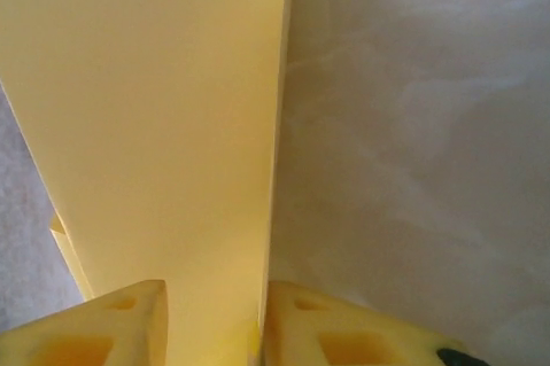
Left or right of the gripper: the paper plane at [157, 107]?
left
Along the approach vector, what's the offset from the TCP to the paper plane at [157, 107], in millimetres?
34
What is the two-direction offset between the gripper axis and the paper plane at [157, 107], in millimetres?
left by 14; up by 30
